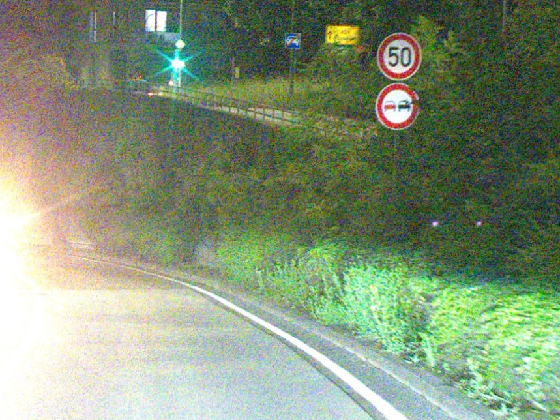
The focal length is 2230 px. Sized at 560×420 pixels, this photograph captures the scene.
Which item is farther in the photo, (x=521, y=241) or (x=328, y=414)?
(x=521, y=241)

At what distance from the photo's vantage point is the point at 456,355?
64.8ft

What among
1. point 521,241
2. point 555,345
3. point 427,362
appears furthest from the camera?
point 427,362

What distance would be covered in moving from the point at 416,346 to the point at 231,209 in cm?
3185

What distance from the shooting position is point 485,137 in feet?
65.7

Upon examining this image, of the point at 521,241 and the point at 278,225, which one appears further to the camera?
the point at 278,225

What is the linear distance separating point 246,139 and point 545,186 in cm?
3632

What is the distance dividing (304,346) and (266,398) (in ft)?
24.0

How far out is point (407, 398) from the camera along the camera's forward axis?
59.4 feet

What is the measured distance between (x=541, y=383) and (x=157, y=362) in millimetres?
6333

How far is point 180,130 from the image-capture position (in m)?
72.1

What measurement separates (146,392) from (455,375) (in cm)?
257

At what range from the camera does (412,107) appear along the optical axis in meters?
28.4

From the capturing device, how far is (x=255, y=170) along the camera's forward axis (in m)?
49.4

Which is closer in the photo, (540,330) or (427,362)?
(540,330)

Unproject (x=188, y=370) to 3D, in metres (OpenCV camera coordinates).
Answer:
(-0.87, 1.50, 21.08)

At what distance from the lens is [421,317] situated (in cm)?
2413

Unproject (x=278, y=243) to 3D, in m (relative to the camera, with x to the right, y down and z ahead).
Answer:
(-0.03, 0.60, 39.69)

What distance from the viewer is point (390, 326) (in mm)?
23876

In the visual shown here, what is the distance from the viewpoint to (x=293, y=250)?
39113mm

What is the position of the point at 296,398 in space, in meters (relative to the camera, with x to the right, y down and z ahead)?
(0.13, 1.51, 17.96)

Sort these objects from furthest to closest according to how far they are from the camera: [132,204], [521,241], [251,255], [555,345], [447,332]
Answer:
[132,204] → [251,255] → [447,332] → [521,241] → [555,345]

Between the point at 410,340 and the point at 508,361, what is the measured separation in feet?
13.3
